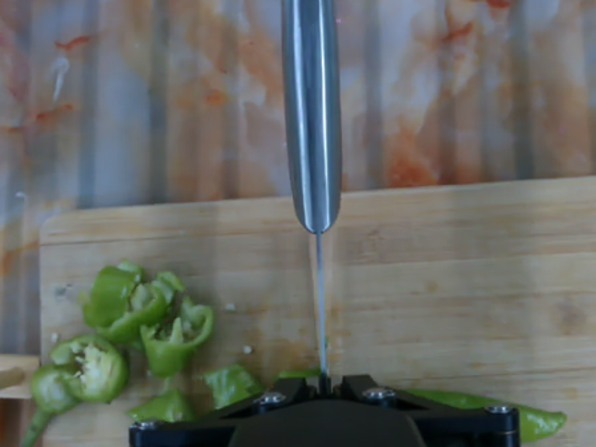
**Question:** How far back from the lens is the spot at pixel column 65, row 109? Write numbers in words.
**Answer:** thirty-five centimetres

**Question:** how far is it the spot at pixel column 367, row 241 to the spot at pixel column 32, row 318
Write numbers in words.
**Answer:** nineteen centimetres

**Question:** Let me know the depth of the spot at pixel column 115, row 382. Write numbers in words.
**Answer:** thirty centimetres

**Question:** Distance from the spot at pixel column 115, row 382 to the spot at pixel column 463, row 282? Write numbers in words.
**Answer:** eighteen centimetres

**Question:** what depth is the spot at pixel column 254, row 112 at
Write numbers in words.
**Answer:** thirty-four centimetres

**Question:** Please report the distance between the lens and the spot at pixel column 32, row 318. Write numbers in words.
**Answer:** thirty-four centimetres

